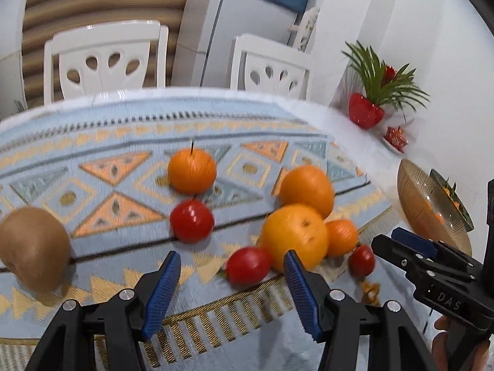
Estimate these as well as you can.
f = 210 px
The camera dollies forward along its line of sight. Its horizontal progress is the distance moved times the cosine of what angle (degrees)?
41 deg.

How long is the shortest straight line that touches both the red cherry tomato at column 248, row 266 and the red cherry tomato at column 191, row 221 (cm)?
2.4 cm.

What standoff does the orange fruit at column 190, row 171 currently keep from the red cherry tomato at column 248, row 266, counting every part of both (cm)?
6.9 cm.

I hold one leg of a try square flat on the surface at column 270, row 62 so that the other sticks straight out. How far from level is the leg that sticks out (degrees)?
9 deg.

